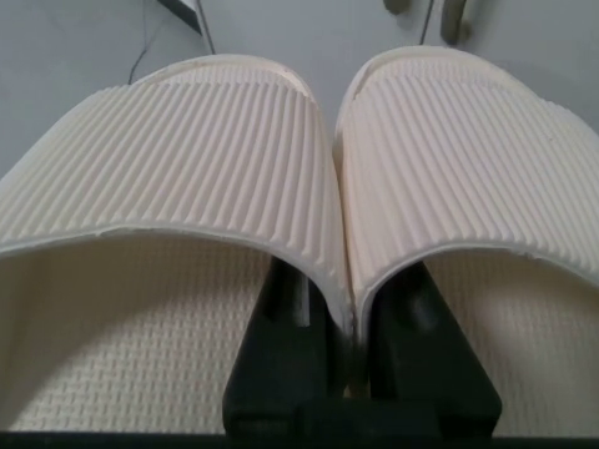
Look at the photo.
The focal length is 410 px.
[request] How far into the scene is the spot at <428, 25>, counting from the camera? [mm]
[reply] Depth: 240 mm.
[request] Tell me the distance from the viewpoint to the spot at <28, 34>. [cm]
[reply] It's 126.6 cm away.
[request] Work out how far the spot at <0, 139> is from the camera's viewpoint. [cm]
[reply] About 112.4 cm.
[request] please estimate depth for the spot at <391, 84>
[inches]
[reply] 5.9 in, roughly.
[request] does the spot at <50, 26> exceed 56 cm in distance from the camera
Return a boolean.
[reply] true
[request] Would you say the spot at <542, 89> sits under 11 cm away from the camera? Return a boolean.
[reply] false
